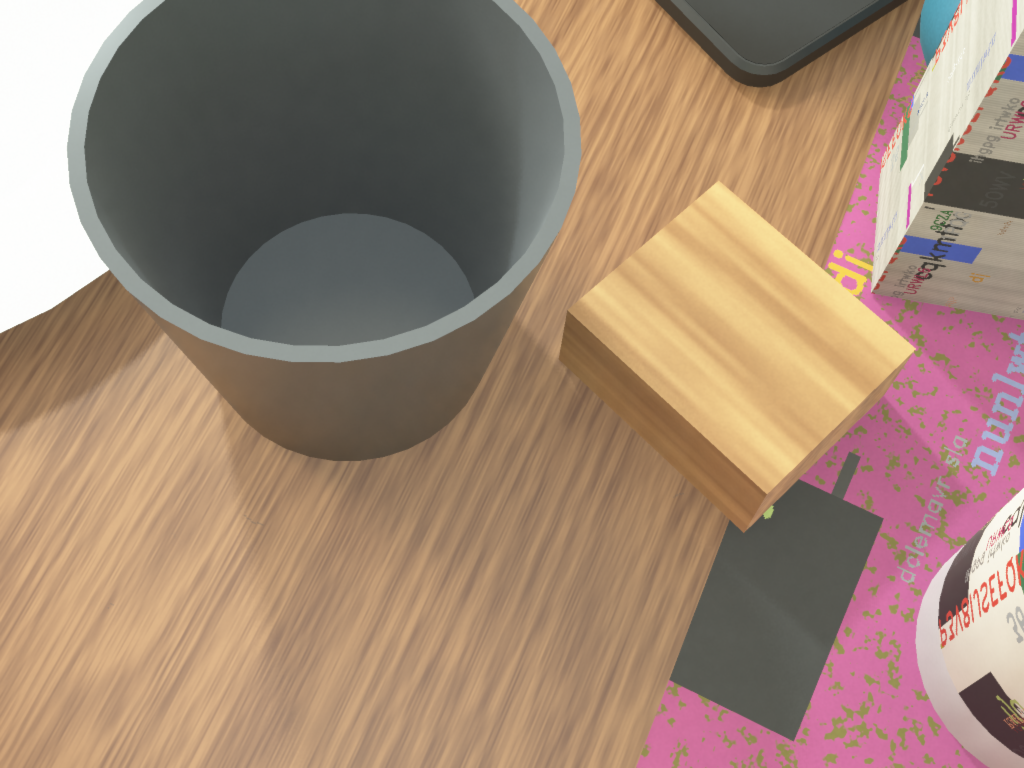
The depth of the cup at pixel column 328, row 199 is 32.6 centimetres.
The spot at column 381, row 113 sits 30.4 centimetres from the camera.
Along the camera's viewing axis, the block at pixel column 731, row 353 is 29.8 centimetres out.
The 3D distance between the block at pixel column 731, row 353 and the cup at pixel column 328, row 199 comes to 9.8 centimetres.
The distance between the camera and the spot at column 711, row 367 comes out to 29.6 centimetres.
